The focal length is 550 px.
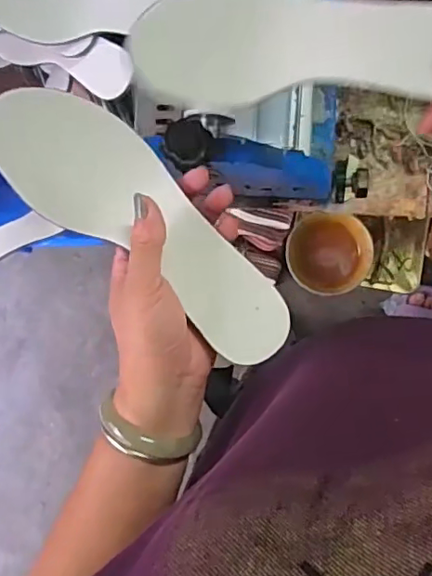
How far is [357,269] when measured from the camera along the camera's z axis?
945mm

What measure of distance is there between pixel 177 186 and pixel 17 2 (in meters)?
0.343

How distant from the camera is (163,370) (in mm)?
346

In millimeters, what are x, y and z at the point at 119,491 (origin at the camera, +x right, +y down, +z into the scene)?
(-62, 131, 367)

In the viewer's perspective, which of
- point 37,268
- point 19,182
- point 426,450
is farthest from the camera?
point 37,268

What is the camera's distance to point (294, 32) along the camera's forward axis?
37.4 cm

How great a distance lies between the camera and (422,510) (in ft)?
0.639

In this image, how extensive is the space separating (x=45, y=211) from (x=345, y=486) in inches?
9.91

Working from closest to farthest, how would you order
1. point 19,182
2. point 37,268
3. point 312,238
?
point 19,182 → point 312,238 → point 37,268

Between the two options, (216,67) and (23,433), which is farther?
(23,433)

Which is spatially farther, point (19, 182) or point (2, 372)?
point (2, 372)

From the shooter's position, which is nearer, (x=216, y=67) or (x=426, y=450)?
(x=426, y=450)

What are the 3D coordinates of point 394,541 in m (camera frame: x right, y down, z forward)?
(0.061, 0.086, 0.192)

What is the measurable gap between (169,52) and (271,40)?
0.073 meters

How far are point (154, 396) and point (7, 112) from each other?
197 mm

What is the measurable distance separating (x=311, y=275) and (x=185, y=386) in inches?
24.81

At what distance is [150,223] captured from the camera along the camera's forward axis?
34.2 cm

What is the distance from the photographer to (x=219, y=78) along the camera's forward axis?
392mm

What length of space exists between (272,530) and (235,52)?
0.312 meters

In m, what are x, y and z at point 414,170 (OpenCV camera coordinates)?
(0.238, -0.141, 0.649)

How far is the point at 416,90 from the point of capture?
14.08 inches

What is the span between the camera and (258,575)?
193mm

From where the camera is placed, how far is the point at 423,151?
2.122 ft
